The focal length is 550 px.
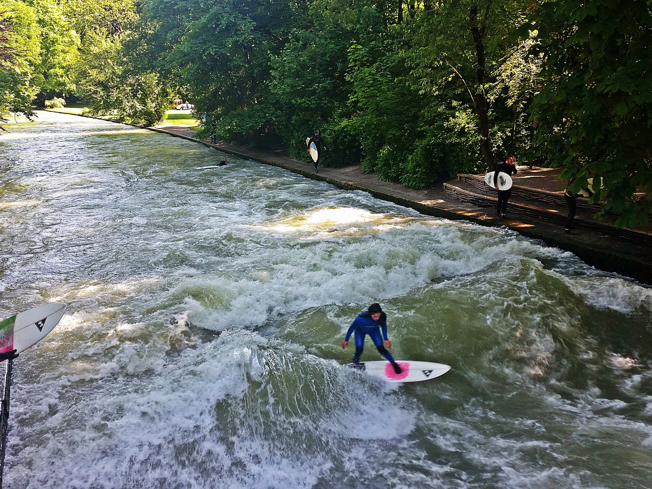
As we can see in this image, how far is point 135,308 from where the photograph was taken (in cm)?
912

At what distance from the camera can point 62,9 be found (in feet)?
192

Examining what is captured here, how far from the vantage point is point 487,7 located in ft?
41.0

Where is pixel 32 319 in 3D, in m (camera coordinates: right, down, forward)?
(-3.57, 0.91, 6.63)

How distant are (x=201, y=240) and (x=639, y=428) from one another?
32.0 feet

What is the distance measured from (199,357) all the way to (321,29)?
762 inches

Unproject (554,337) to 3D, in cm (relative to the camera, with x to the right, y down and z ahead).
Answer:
(336, 137, 805)

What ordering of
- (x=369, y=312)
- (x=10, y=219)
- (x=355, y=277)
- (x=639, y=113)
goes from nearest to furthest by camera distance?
(x=369, y=312) → (x=639, y=113) → (x=355, y=277) → (x=10, y=219)

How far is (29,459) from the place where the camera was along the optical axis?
571 centimetres

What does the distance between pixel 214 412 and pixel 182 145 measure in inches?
1146

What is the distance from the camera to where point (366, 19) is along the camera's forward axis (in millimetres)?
20366

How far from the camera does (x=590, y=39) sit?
7.67m

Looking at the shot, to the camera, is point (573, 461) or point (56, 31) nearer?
point (573, 461)

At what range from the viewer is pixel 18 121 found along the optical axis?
177 ft

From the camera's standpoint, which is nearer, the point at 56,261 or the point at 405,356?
the point at 405,356

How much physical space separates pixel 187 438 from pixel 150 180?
17181mm

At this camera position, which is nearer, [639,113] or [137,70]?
[639,113]

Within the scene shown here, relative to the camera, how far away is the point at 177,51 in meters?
26.8

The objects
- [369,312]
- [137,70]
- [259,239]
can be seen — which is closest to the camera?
[369,312]

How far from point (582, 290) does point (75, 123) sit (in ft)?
165

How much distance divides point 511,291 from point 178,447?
5.97m

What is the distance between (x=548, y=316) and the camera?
28.1 feet

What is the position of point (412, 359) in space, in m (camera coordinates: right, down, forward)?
(1.20, 1.60, 7.61)
